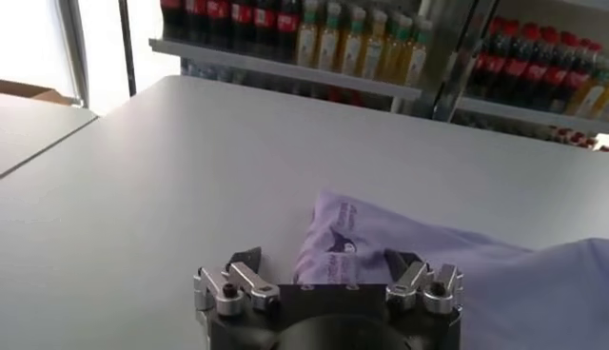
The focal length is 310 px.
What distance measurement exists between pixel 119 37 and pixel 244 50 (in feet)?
3.208

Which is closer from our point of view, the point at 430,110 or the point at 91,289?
the point at 91,289

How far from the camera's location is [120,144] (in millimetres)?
314

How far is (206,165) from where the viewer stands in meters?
0.309

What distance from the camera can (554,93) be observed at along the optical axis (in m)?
1.059

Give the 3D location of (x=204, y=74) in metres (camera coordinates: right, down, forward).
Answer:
(-0.383, -0.401, 1.192)

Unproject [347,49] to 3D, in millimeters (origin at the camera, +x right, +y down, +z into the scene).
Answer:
(136, -409, 984)

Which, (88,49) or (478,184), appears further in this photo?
(88,49)

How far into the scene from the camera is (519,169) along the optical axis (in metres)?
0.438

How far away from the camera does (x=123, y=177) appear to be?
0.271 metres

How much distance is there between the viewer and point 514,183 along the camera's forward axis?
0.401 meters

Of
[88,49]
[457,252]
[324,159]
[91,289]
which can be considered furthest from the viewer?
[88,49]

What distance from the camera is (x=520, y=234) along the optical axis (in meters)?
0.305

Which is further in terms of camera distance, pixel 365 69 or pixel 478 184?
pixel 365 69

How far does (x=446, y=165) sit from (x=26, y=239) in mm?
425

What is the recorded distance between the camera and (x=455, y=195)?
348 millimetres

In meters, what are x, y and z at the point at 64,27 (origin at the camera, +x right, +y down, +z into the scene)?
(-1.169, -0.743, 1.513)

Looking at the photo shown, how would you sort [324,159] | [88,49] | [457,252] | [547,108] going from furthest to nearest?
[88,49]
[547,108]
[324,159]
[457,252]

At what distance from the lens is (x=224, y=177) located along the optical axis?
29.9 cm

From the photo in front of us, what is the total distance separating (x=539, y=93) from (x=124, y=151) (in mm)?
1255

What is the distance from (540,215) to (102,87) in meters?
1.982

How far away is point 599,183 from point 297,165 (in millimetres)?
450

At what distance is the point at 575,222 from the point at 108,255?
1.484 feet
